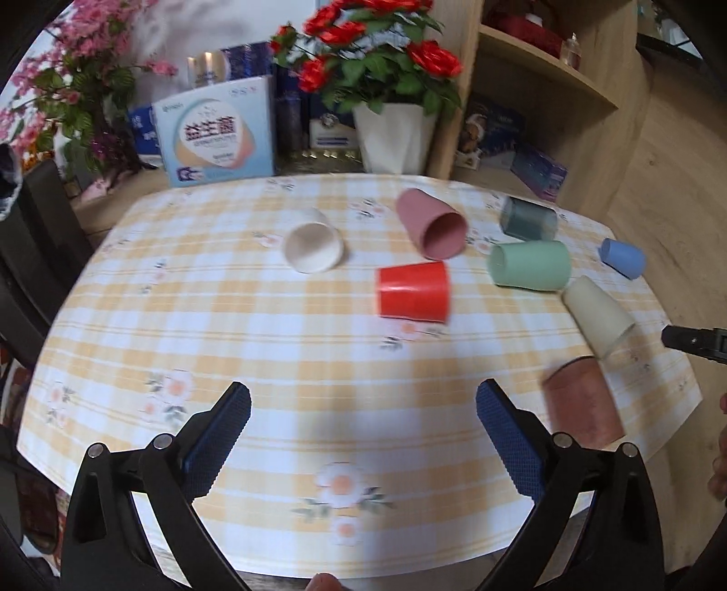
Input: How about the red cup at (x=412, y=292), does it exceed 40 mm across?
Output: Yes.
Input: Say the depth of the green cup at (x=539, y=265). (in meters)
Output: 0.302
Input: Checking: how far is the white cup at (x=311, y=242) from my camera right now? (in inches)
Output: 12.3
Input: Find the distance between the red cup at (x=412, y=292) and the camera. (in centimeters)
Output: 25.5
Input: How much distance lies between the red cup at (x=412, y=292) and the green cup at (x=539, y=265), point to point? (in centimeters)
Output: 18.8
